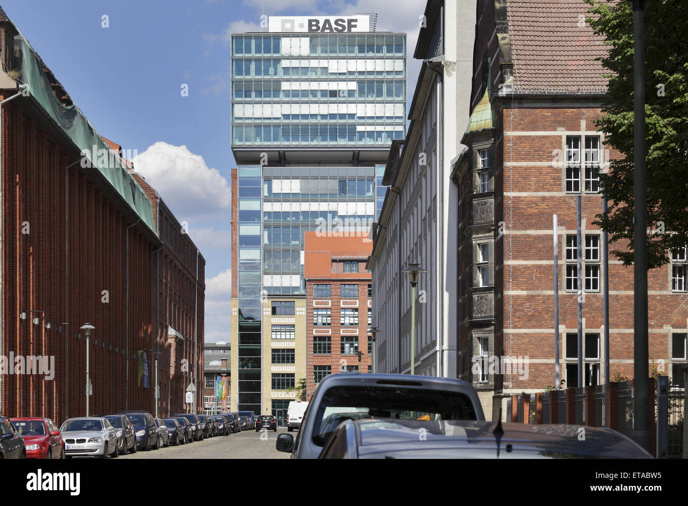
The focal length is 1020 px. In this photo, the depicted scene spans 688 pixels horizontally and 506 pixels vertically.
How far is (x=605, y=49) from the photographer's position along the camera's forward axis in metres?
37.5

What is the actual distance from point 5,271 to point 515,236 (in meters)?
22.5

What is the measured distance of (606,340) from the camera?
3047 cm

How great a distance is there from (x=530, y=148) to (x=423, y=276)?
2059 cm

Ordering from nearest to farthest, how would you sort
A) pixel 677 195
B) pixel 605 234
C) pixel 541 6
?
pixel 677 195 → pixel 605 234 → pixel 541 6

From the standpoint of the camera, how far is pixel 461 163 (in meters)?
42.6

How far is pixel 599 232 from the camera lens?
3578 centimetres

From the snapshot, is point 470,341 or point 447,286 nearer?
point 470,341

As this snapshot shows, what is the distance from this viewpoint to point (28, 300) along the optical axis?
46969 millimetres

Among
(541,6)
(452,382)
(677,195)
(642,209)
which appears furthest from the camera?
(541,6)

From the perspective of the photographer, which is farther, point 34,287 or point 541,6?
point 34,287

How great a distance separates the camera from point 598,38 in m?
37.1

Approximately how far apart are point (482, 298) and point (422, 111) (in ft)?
71.0

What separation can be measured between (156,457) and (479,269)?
13775mm

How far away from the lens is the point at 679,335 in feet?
116

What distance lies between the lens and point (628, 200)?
867 inches

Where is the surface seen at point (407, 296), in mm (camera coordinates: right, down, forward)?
(4022, 2743, 64625)

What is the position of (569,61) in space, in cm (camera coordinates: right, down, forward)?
(810, -688, 3656)

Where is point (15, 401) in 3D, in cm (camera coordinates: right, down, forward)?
(-1434, 648, 4438)

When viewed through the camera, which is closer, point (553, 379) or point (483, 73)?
point (553, 379)

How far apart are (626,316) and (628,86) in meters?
15.6

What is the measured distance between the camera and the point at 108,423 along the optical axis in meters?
35.1

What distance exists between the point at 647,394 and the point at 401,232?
194 ft
